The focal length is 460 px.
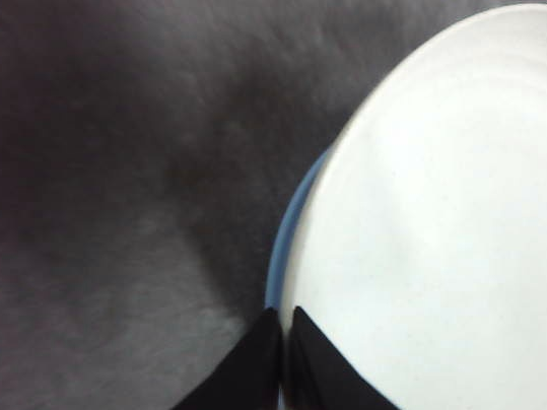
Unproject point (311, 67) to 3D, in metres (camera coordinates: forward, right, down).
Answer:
(0.241, 0.020, -0.072)

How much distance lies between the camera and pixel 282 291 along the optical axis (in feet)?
0.322

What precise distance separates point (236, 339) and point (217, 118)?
102mm

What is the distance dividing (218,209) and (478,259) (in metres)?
0.112

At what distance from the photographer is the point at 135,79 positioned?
0.207 metres

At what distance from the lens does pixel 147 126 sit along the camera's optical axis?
205 millimetres

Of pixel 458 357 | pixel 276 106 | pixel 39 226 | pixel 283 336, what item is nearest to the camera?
pixel 283 336

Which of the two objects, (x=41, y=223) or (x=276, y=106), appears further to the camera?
(x=276, y=106)

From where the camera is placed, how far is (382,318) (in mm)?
129

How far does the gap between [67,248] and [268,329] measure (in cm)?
11.3

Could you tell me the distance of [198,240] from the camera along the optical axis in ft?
0.673

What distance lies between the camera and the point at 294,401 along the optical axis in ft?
0.347

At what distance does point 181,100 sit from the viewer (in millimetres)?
212

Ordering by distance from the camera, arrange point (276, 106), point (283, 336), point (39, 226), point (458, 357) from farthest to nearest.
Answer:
1. point (276, 106)
2. point (39, 226)
3. point (458, 357)
4. point (283, 336)

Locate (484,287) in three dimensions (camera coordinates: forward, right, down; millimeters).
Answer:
(146, 67, 26)

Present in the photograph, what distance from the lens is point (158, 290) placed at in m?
0.196

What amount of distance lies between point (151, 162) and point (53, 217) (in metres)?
0.045

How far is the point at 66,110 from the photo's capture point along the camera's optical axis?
0.638 ft

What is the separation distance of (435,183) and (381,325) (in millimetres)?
44

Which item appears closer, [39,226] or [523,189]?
[523,189]

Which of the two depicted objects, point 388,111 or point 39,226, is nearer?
point 388,111

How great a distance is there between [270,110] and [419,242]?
0.391 feet

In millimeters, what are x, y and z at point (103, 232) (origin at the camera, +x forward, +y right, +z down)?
(192, -70, 12)
